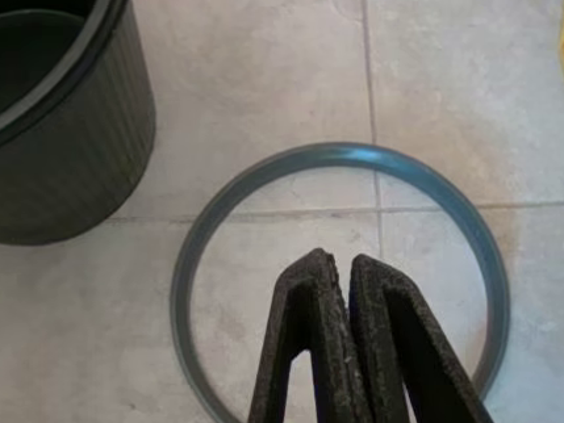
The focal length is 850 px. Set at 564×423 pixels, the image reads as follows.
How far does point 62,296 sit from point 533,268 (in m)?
0.37

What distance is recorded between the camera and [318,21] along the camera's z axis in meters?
0.71

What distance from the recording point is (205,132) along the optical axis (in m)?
0.69

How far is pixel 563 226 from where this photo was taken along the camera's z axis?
26.50 inches

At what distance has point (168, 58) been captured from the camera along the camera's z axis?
2.325ft

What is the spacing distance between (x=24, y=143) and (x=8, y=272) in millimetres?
260

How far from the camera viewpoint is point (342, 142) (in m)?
0.68

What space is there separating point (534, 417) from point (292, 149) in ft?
0.93

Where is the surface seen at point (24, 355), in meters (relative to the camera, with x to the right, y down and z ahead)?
(-0.202, 0.112, 0.652)

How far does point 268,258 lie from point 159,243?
0.09 metres

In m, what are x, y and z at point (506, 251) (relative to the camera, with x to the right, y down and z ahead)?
(0.175, 0.032, 0.669)

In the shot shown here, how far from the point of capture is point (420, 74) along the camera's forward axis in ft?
2.30

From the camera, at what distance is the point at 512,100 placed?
0.70m

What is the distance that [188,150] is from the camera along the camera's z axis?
69.0 cm

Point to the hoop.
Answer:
[211, 220]
